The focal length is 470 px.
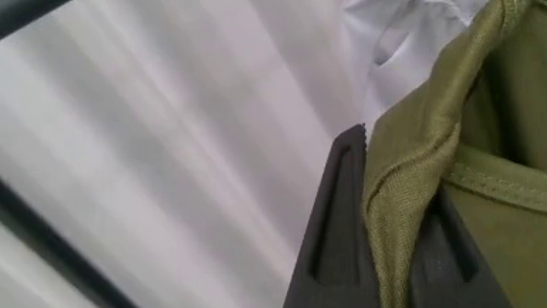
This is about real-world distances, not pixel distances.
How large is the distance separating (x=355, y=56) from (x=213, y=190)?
1.940 ft

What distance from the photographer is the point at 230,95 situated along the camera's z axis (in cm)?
101.2

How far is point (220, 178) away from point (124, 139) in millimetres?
218

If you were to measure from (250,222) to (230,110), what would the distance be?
281 millimetres

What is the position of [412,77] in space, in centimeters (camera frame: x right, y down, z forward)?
(16.1, -8.8, 51.7)

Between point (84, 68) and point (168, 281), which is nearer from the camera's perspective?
point (84, 68)

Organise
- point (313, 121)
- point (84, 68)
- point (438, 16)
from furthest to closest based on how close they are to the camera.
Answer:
point (313, 121)
point (84, 68)
point (438, 16)

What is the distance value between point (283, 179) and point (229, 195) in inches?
5.22

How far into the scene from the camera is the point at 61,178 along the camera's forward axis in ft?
3.188

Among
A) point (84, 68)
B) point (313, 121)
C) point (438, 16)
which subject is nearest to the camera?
point (438, 16)

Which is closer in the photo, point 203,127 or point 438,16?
point 438,16

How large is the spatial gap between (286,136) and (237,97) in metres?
0.149

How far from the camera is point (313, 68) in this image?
3.415 feet

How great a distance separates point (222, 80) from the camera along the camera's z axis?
996 millimetres

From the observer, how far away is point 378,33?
1.748ft

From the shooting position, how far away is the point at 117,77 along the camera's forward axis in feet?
3.061

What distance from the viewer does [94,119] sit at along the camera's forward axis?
94.7 cm

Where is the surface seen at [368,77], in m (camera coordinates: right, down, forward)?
(0.122, -0.097, 0.579)

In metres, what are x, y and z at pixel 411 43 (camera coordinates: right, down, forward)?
(0.152, -0.122, 0.494)

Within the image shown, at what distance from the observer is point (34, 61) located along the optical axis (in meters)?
0.881

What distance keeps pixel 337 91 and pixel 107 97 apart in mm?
489

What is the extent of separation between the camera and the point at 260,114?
1.046m
